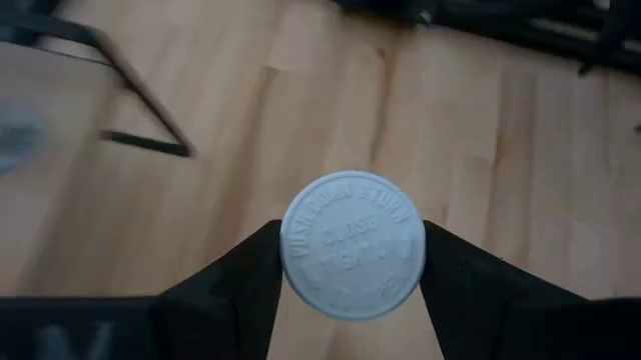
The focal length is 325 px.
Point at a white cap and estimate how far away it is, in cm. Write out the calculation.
Pixel: (295, 262)
Edge pixels: (352, 170), (352, 320)
Apparent size = 320 - 170 = 150 px
Real size ≈ 4.5 cm
Distance = focal length × real size / apparent size = 325 × 4.5 / 150 = 9.8 cm
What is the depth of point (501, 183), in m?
0.360
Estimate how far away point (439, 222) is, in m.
0.343
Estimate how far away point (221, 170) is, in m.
0.338
